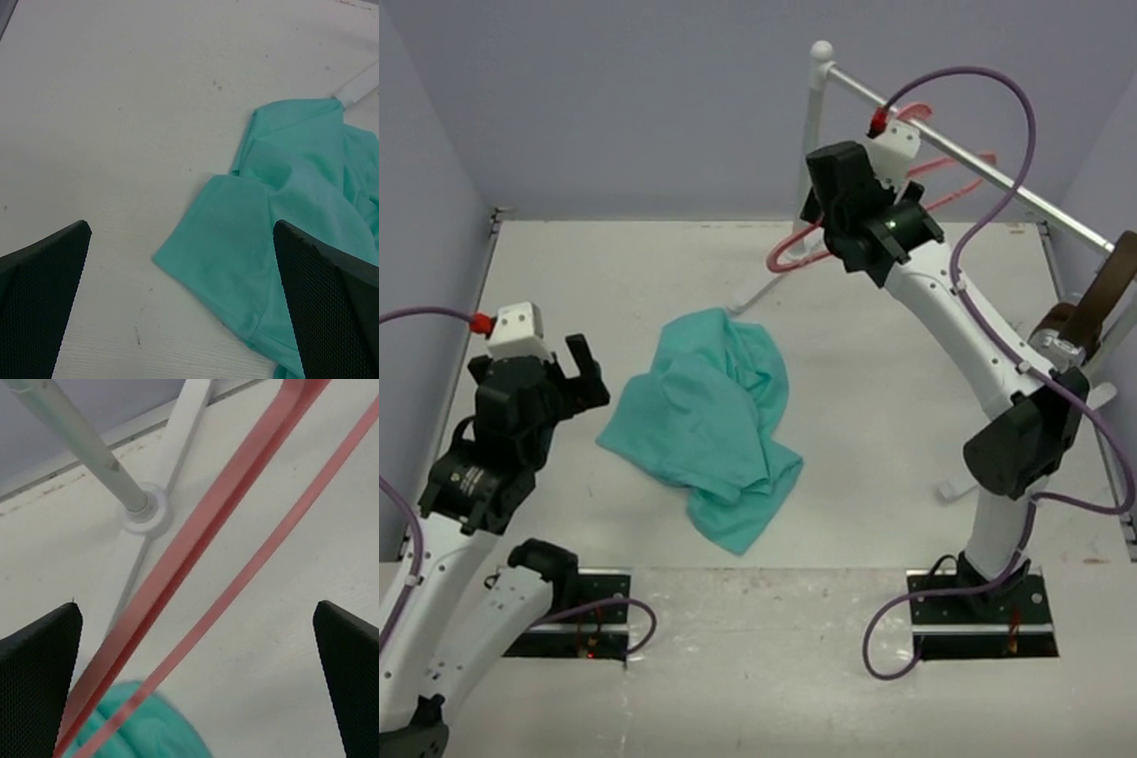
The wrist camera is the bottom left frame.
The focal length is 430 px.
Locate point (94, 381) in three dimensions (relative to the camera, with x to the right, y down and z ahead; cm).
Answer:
(-10.4, -20.6, 46.9)

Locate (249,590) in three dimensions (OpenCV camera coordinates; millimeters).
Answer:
(62, 23, 448)

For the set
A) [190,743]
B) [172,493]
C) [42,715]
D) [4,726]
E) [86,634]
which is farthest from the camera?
[172,493]

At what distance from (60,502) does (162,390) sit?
0.183m

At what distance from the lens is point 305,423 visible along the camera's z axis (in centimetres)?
47.2

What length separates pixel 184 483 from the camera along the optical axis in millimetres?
490

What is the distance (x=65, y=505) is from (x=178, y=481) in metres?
0.141

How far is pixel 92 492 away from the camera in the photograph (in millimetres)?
515

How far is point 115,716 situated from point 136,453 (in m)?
0.296

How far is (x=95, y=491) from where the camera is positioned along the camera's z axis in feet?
1.687

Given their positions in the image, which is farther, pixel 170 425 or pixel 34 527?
pixel 34 527

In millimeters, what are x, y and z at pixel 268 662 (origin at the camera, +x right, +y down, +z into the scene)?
(78, 93, 429)

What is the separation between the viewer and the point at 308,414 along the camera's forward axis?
47.4 centimetres

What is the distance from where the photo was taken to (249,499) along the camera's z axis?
0.469 metres

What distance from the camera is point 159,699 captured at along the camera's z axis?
440 mm

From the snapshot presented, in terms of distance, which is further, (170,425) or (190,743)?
(170,425)

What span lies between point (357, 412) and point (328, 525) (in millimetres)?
134

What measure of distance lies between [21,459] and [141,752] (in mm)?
372

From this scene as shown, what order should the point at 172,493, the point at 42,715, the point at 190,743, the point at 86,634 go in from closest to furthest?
the point at 42,715 → the point at 190,743 → the point at 86,634 → the point at 172,493

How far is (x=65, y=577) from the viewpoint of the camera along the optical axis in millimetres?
500

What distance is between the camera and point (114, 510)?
0.503 metres

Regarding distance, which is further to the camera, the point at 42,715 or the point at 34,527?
the point at 34,527

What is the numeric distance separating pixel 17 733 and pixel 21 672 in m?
0.014
